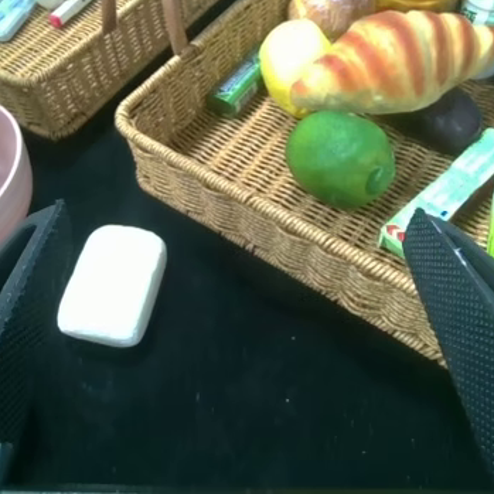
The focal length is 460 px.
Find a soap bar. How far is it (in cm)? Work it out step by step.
Location: (116, 276)
Opposite edges: (95, 342), (131, 227)
Size in the image = sqrt((131 - 95)^2 + (342 - 227)^2) = 121 px
Actual size ≈ 8.7 cm
Depth = focal length * actual size / size in the image = 460 * 8.7 / 121 = 33.1 cm
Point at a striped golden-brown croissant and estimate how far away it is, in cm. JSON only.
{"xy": [406, 54], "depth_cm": 29.8}
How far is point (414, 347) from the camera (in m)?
0.291
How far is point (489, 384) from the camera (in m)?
0.097
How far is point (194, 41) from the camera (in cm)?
37.3
